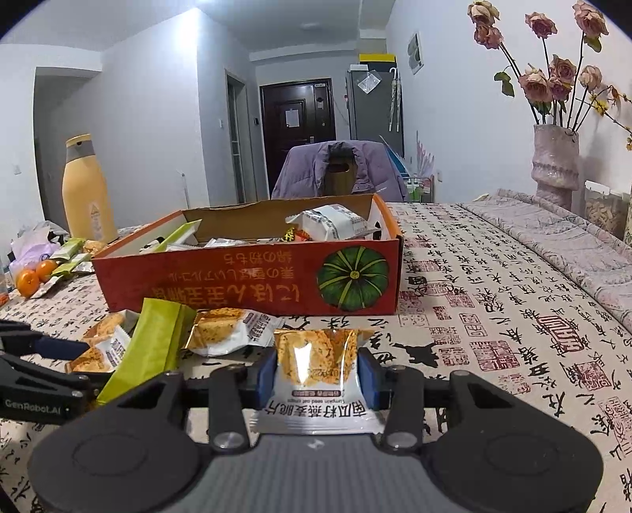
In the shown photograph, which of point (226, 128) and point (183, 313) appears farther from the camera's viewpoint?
point (226, 128)

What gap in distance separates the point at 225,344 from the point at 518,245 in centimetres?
45.0

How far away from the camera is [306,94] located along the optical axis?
4001 mm

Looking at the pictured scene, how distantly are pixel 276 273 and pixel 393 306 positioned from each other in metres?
0.104

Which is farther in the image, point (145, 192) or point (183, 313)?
point (145, 192)

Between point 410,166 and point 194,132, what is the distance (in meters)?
2.112

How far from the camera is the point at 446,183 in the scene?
166.6 centimetres

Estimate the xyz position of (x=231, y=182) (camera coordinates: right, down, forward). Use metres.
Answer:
(-1.031, -1.247, 3.299)

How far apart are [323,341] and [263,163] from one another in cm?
487.0

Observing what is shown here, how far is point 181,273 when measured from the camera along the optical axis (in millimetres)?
251

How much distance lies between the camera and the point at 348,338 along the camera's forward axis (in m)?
0.148

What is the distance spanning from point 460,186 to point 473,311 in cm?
147.8

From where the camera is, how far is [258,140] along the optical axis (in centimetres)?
422.7

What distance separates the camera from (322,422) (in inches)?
4.30

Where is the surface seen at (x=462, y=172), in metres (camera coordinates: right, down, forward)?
(0.788, -0.611, 1.371)

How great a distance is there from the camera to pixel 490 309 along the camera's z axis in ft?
0.806

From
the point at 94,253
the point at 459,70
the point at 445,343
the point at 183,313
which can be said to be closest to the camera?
the point at 445,343

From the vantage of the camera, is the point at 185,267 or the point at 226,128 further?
the point at 226,128

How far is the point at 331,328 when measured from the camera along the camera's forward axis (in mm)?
243

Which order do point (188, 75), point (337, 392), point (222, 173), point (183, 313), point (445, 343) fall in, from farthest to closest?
1. point (222, 173)
2. point (188, 75)
3. point (183, 313)
4. point (445, 343)
5. point (337, 392)

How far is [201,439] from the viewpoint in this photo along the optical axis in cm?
14.3

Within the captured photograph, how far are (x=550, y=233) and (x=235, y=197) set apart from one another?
3.478 metres

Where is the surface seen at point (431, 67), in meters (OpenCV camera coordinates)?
(0.772, -1.469, 1.462)
